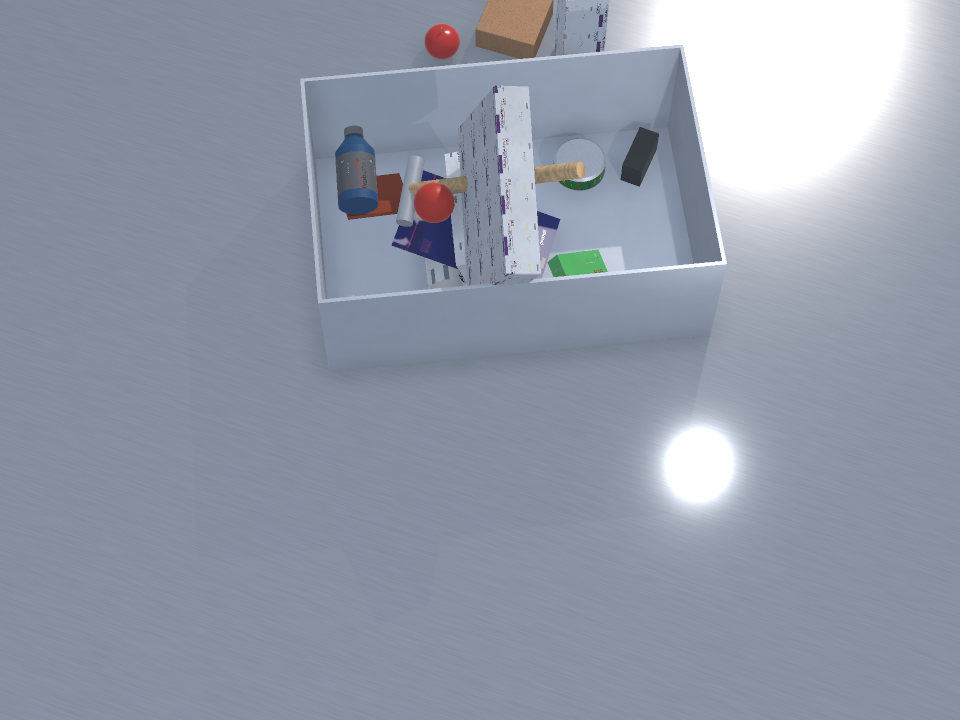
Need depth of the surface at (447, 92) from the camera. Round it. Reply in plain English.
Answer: Estimated at 2.9m.
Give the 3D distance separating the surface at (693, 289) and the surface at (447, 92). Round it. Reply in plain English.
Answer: Straight line: 0.5m.
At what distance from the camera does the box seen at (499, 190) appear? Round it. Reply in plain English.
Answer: The box seen at (499, 190) sits about 2.6m away.
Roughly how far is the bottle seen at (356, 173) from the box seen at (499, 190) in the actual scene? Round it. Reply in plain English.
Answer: Roughly 0.3m in a straight line.
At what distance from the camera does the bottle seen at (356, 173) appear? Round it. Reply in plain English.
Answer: About 2.8m from the camera.
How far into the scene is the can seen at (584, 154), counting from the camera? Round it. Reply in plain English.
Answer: 3.0m.
